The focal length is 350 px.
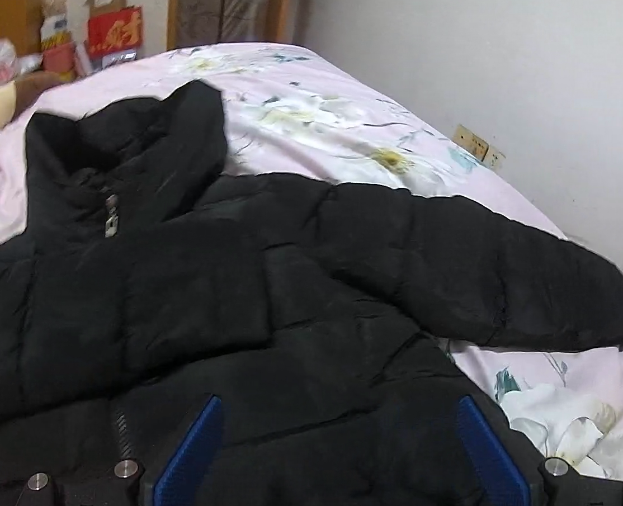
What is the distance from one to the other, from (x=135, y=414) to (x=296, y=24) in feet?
9.197

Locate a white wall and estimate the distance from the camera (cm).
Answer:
(571, 78), 71.4 cm

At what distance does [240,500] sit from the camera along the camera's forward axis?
147 mm

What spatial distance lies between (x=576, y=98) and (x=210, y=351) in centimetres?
111.5

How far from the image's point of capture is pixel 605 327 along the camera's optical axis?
24.0 centimetres

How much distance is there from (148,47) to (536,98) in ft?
7.855

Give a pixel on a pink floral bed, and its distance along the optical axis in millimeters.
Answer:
(336, 113), 501 millimeters

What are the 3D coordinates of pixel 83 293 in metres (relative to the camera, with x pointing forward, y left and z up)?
(0.226, 0.180, -0.024)

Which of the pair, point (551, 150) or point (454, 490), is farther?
point (551, 150)

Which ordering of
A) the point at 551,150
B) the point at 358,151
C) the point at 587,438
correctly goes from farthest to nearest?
the point at 551,150
the point at 358,151
the point at 587,438

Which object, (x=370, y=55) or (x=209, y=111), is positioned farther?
(x=370, y=55)

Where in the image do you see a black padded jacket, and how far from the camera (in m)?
(191, 302), 0.241 m

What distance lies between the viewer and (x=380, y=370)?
21.8cm

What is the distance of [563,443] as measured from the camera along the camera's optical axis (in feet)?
0.606

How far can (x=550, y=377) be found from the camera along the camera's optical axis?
22.4 cm

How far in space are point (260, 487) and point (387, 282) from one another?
0.176 m

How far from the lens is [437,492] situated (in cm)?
15.2

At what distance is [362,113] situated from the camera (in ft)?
1.637

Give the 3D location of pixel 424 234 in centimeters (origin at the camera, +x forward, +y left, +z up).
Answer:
(30.0, -10.1, 1.8)

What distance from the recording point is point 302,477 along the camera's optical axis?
0.160 metres
